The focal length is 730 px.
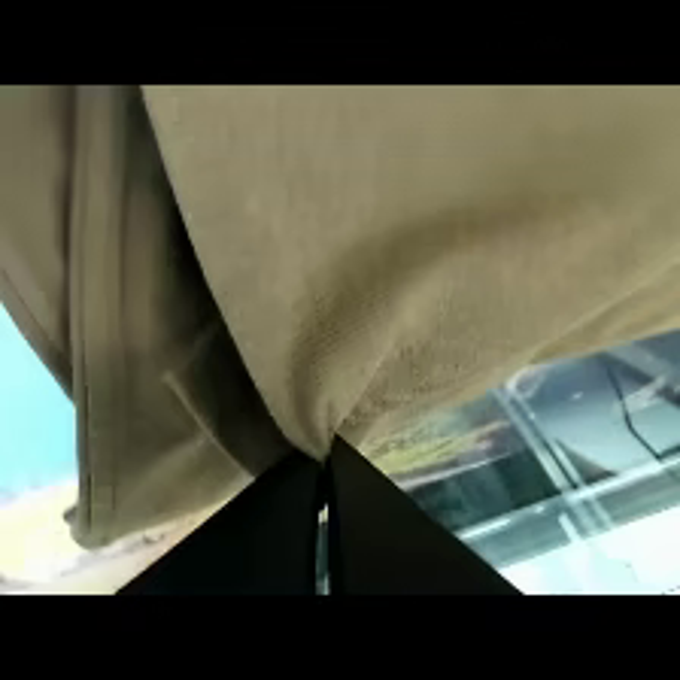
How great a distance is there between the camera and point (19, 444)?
0.26m

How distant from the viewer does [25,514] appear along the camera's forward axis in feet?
0.92

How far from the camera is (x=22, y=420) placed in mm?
251
